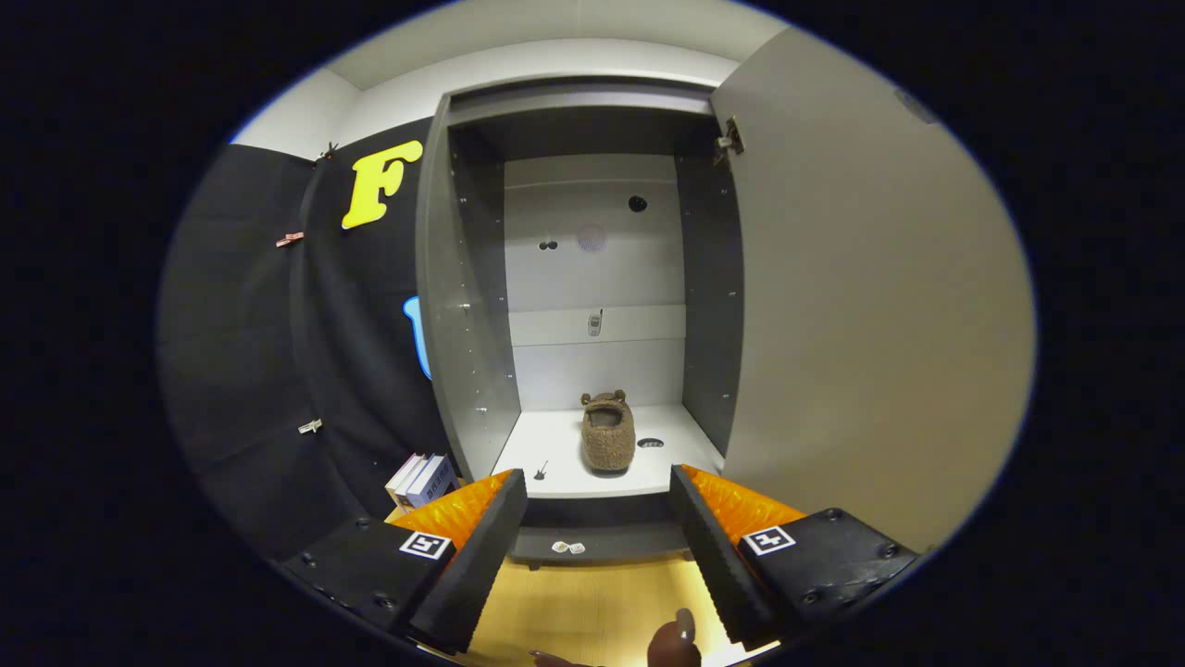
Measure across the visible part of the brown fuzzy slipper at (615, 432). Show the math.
Actual span: about 7.3 cm
Opposite edges: (580, 432), (634, 432)
Apparent span = 634 - 580 = 54 px
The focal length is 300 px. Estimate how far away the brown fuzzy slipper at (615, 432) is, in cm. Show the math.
Depth = focal length * actual span / apparent span = 300 * 7.3 / 54 = 40.6 cm
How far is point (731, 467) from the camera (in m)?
0.325
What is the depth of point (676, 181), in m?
0.506
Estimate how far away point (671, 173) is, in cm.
50.1
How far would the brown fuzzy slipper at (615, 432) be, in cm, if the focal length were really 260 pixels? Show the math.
Depth = focal length * actual span / apparent span = 260 * 7.3 / 54 = 35.1 cm
